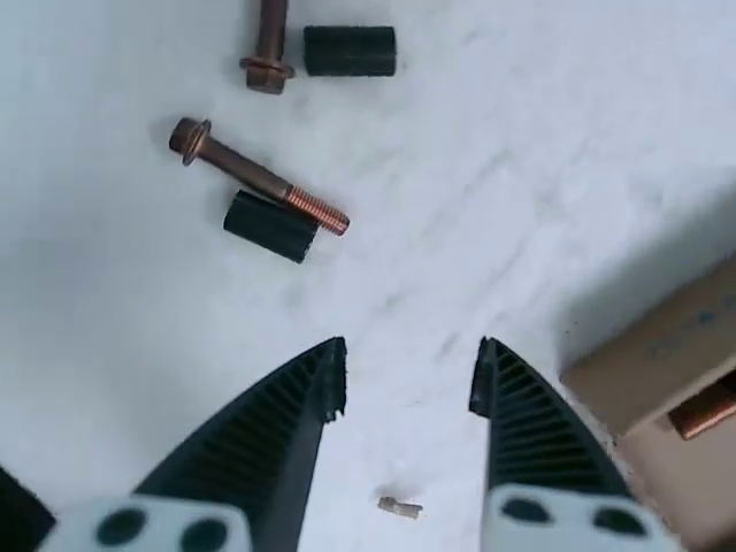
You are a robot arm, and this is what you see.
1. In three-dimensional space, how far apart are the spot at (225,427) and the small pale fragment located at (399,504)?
Around 16.3 cm.
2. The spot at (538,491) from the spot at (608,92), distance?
Around 18.1 cm.
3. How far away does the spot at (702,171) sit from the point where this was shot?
Around 21.6 cm.
